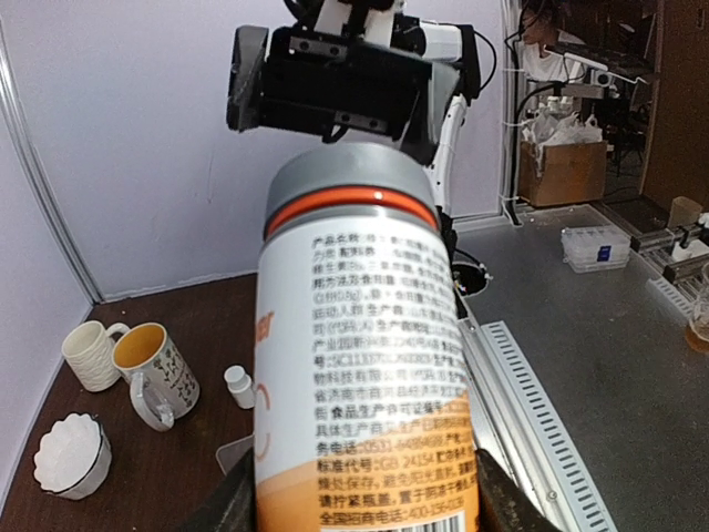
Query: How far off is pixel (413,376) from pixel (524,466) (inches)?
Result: It's about 15in.
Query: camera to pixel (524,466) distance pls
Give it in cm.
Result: About 36cm.
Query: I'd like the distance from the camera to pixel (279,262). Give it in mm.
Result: The depth is 81mm.
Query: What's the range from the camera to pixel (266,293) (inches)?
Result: About 3in.
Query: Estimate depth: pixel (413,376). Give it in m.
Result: Approximately 0.07m.
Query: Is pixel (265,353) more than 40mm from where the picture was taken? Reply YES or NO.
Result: YES
